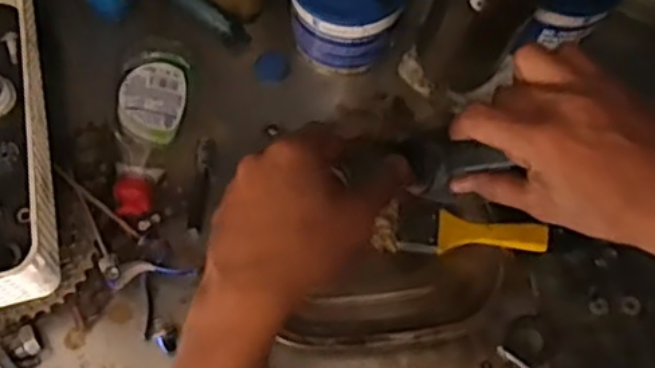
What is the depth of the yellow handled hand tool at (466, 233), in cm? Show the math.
Edges: (391, 227), (550, 238)
True span across the view ≈ 12.9 cm
Apparent span = sqrt((550 - 391)^2 + (238 - 227)^2) = 159 px
Focal length ≈ 770 px
Distance = focal length * true span / apparent span = 770 * 12.9 / 159 = 62.5 cm
